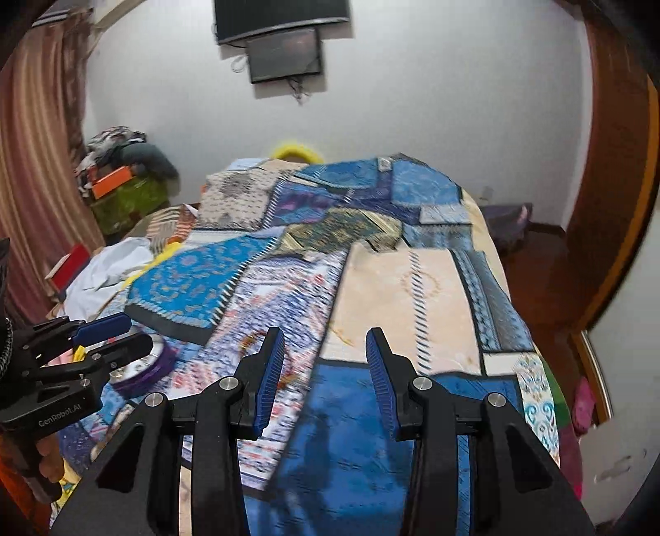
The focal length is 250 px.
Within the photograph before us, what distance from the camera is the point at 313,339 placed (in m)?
0.25

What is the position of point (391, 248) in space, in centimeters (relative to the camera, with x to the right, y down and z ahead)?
(12.0, -4.3, 43.0)

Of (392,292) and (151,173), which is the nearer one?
(392,292)

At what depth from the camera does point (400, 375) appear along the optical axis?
83 millimetres

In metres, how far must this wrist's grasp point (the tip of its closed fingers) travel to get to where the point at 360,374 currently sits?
0.10

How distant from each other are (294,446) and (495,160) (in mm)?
1759

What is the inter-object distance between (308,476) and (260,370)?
0.11m

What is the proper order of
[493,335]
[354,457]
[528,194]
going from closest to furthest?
[354,457] < [493,335] < [528,194]

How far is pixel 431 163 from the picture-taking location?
1339mm

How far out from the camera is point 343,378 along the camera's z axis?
20.8 centimetres

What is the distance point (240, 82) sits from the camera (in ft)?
3.69

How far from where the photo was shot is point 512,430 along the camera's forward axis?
0.158 ft

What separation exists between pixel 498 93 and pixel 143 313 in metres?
1.83

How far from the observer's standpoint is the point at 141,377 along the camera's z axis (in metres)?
0.23

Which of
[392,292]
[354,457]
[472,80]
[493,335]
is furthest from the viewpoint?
[472,80]

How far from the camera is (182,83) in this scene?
1102 mm

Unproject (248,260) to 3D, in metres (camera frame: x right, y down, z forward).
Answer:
(-0.126, -0.022, 0.430)

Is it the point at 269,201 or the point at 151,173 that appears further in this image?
the point at 151,173

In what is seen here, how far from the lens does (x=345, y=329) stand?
26.4 centimetres

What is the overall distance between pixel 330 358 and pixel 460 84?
5.106 feet

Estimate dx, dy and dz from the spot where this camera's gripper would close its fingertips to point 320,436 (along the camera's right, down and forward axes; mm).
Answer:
(-2, 82, 30)

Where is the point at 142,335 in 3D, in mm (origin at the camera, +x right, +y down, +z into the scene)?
(-127, 44, 145)

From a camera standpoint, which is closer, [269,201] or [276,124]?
[269,201]

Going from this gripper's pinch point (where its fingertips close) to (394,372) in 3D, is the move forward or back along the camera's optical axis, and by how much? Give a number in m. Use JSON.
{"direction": "back", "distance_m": 0.044}

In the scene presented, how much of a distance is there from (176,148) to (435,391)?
1.92 metres

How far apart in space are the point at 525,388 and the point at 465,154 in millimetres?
1522

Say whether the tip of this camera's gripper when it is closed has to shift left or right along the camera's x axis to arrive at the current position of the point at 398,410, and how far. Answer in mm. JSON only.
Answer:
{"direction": "right", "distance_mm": 22}
